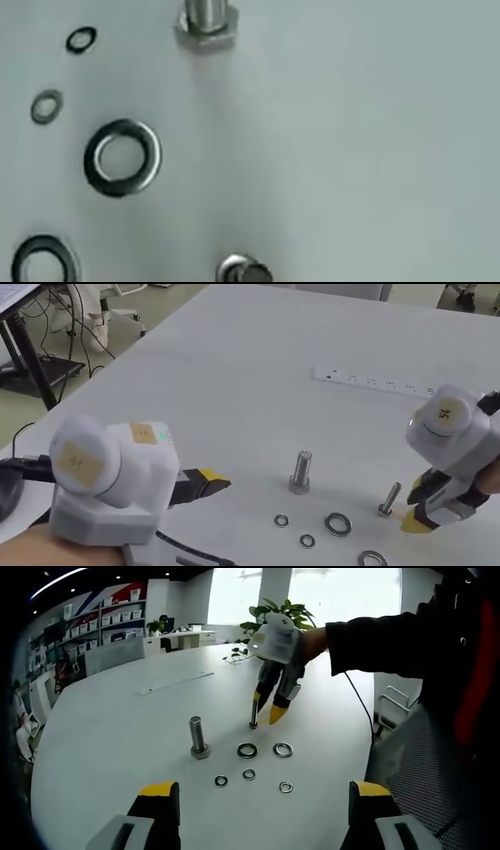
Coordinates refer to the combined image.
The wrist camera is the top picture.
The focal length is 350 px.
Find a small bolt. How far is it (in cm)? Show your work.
Position in the image: (244, 277)
Edge pixels: (216, 279), (272, 279)
Apparent size = 272 - 216 = 56 px
Physical size ~ 2.2 cm
Distance = focal length * physical size / apparent size = 350 * 2.2 / 56 = 13.8 cm
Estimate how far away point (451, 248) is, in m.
0.14
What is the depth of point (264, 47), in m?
0.16
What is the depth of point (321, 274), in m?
0.14
